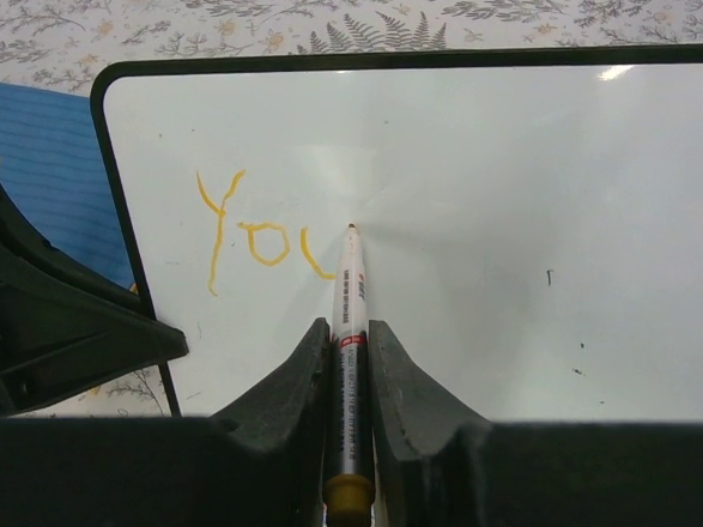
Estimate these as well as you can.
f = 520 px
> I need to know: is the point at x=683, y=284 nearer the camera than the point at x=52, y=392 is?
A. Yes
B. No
A
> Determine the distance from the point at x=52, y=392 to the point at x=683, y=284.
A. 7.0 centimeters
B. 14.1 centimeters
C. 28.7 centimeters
C
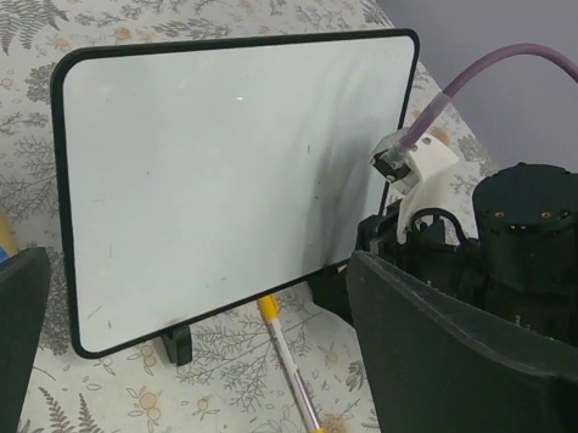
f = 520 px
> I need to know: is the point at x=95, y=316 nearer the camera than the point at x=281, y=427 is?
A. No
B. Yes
B
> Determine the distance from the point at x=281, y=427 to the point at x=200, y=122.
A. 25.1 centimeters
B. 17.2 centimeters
A
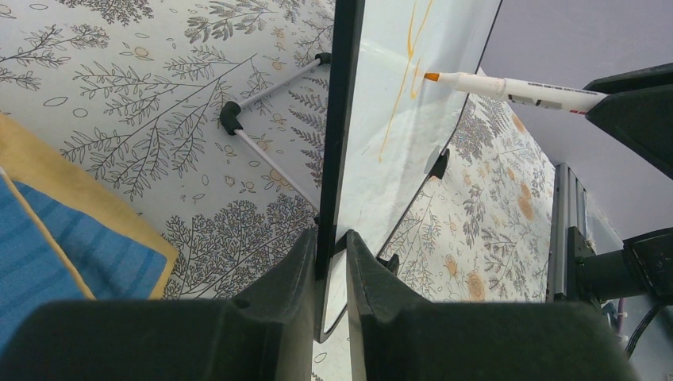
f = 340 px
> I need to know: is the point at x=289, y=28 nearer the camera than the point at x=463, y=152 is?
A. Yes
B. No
A
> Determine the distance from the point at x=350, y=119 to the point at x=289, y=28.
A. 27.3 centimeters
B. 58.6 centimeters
A
